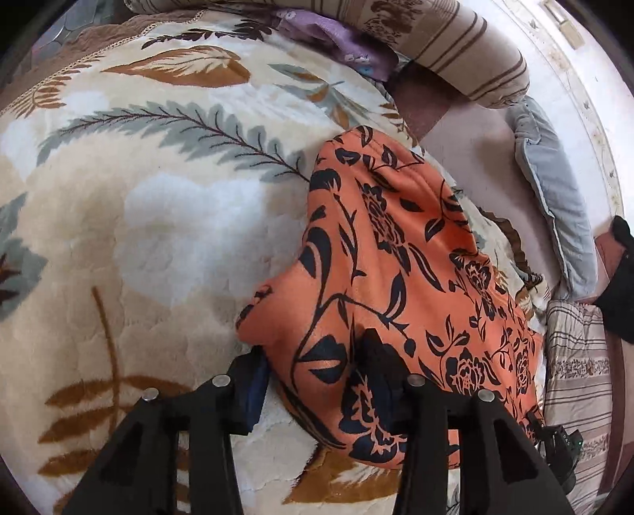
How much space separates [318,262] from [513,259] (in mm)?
556

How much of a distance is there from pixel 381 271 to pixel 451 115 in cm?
40.3

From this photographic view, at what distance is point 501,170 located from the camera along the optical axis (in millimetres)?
359

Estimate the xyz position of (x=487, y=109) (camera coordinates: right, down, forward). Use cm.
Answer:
(33.7, -32.0, 30.7)

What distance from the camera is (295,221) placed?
16.4 cm

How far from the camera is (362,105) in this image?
30.3 centimetres

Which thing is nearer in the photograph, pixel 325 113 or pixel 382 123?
pixel 325 113

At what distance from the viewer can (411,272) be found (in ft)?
0.57

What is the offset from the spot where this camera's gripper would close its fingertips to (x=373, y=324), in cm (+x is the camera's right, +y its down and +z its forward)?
(3.2, -0.5, 0.3)

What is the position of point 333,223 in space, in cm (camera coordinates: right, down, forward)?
(0.8, -2.4, 11.7)

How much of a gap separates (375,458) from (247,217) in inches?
6.34

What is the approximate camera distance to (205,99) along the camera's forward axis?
15.9cm

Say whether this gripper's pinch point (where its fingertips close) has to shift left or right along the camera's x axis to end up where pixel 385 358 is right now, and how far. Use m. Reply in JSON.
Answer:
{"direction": "right", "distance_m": 0.029}

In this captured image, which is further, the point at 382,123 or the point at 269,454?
the point at 382,123

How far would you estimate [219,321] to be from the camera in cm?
11.3

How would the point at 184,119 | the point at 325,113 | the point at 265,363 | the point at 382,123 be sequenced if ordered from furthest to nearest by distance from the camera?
the point at 382,123, the point at 325,113, the point at 184,119, the point at 265,363

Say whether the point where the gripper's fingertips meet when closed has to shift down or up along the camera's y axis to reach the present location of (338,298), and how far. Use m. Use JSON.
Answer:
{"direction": "up", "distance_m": 0.023}

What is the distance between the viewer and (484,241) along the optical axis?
36.8 centimetres

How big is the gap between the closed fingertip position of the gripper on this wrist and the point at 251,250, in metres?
0.06

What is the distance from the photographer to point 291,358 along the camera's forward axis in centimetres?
9.1

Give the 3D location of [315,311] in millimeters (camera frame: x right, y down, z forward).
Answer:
(0, 16, 94)

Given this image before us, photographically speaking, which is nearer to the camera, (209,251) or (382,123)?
(209,251)

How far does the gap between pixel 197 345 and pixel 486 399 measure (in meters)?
0.12

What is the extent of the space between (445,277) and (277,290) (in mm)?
174

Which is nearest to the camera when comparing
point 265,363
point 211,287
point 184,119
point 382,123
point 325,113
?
point 265,363

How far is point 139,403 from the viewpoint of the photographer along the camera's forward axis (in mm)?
58

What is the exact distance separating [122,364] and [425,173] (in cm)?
24.9
